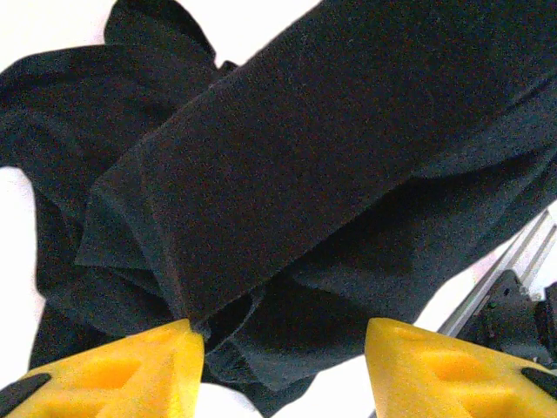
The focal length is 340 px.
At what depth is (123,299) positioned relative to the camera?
20.6 cm

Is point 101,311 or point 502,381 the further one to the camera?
point 101,311

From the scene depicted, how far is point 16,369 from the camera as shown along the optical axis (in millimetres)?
205

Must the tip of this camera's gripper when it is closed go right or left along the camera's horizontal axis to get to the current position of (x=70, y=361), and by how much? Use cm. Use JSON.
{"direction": "left", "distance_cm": 4.4}

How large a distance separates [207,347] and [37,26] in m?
0.31

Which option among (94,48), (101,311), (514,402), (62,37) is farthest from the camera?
(62,37)

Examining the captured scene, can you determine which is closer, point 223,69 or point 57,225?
point 57,225

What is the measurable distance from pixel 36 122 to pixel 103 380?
0.21m

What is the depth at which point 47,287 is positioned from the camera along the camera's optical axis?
0.21 meters

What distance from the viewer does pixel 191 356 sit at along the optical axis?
0.08 meters

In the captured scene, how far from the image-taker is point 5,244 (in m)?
0.22

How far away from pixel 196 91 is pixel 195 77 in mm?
15

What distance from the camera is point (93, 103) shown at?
23.4 cm

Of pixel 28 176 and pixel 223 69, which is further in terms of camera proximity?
pixel 223 69

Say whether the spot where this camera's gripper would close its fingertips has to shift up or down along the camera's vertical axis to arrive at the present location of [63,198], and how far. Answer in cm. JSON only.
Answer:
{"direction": "up", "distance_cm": 4.1}

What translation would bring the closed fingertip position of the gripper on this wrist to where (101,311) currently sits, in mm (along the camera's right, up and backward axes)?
(-110, -28, -114)

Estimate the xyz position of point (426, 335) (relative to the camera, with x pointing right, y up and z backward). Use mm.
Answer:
(34, -29, -78)

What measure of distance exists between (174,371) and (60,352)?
0.594ft

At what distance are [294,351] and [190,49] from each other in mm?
301

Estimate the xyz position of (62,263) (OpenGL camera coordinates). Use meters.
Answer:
(-0.138, -0.035, -0.216)

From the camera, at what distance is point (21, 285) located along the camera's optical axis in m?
0.22

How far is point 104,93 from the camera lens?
0.785ft

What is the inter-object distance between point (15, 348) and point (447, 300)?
16.49 inches

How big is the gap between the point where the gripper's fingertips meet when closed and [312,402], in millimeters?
236

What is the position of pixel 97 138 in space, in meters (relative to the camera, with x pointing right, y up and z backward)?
(-0.120, 0.046, -0.224)

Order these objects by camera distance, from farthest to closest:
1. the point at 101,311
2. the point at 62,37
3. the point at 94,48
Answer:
the point at 62,37
the point at 94,48
the point at 101,311

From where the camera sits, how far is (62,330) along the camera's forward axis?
20.9 cm
